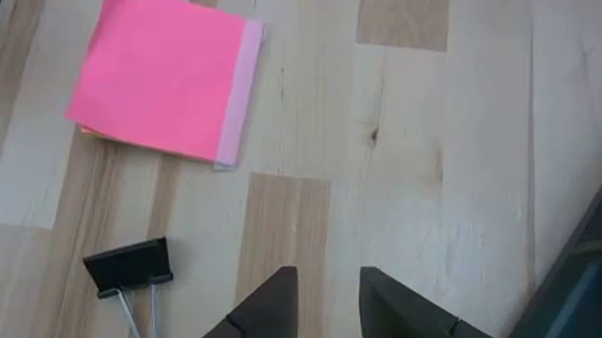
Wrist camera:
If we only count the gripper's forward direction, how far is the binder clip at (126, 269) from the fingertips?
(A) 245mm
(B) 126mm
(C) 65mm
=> (C)
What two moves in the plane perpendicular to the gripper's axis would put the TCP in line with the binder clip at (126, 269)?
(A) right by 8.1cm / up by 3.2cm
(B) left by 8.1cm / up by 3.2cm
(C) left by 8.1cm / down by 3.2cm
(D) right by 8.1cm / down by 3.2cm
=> (C)
